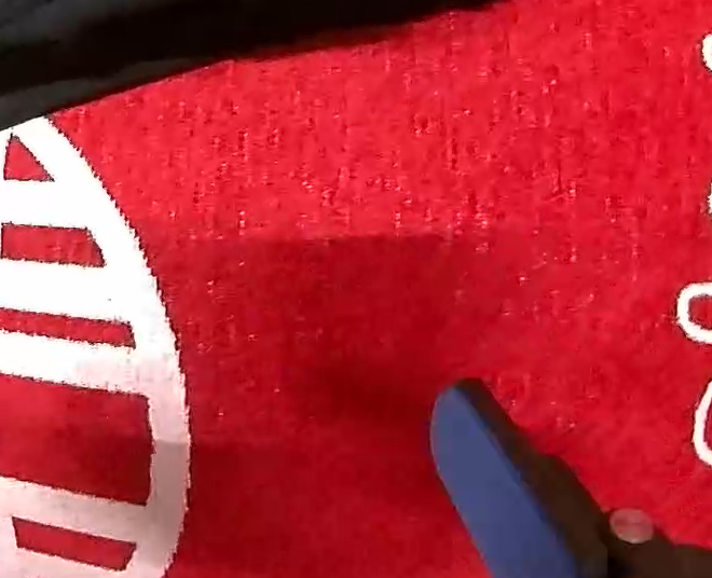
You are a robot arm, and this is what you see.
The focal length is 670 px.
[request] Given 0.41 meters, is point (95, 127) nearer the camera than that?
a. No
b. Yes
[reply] b
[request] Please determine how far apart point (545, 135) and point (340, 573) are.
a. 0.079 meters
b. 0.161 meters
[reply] b
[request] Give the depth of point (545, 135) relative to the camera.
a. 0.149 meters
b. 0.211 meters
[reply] b
